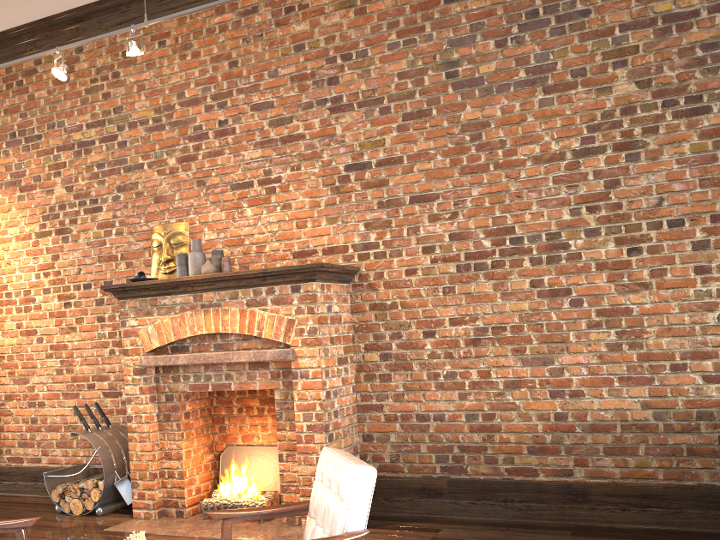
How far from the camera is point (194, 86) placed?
6.57m

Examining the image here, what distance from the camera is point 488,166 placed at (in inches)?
215

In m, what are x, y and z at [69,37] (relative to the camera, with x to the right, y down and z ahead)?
(-2.64, -2.10, 7.13)

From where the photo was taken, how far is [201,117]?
21.4 feet

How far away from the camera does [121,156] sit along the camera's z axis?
22.6 ft

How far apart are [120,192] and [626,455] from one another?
15.6 feet

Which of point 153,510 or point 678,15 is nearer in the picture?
point 678,15

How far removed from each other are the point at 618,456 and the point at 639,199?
1695 millimetres

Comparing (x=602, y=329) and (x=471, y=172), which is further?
(x=471, y=172)

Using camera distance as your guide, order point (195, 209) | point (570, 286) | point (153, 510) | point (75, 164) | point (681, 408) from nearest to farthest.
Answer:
point (681, 408) < point (570, 286) < point (153, 510) < point (195, 209) < point (75, 164)

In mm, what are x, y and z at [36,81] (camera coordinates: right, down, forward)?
(-3055, -1765, 7353)

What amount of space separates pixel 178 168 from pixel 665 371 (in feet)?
13.8

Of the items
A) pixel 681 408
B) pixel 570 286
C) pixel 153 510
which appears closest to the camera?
pixel 681 408

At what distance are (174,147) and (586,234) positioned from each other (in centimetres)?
354

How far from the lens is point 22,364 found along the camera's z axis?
731 cm

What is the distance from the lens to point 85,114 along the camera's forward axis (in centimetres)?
708

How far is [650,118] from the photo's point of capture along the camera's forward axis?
502cm

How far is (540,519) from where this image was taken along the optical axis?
16.9 ft

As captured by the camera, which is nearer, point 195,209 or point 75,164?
point 195,209

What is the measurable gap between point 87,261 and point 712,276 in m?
5.21

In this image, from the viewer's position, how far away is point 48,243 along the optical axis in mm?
7220

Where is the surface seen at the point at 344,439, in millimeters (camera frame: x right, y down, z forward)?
(-117, 1255, 5550)

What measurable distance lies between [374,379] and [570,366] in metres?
1.47
